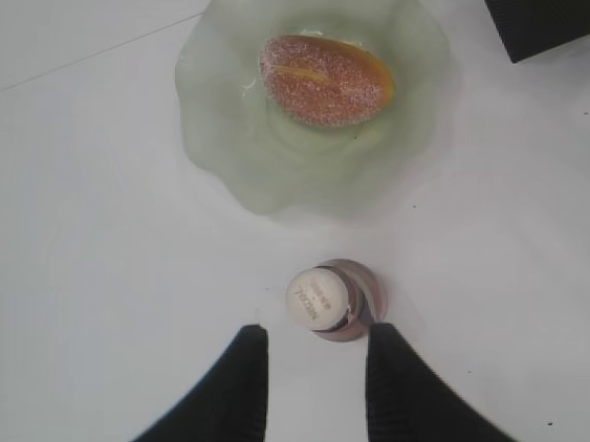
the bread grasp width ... 0.065m
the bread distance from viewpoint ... 0.391m
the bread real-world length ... 0.109m
